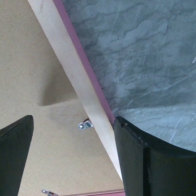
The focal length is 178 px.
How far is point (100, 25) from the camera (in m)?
0.130
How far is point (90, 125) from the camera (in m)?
0.172
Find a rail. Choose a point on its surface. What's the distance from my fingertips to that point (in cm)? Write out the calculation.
Where the fingertips would meet: pixel (73, 119), depth ≈ 14.9 cm
Rail: pixel (67, 57), depth ≈ 13.9 cm
Forward = object depth − fingertip depth = 13.9 − 14.9 = -1.0 cm
Right of the fingertips ≈ -0.4 cm
Down from the fingertips ≈ -5.0 cm
Straight-line distance = √(forward² + right² + down²) = √((-1.0)² + (-0.4)² + (-5.0)²) = 5.1 cm
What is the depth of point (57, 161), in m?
0.211
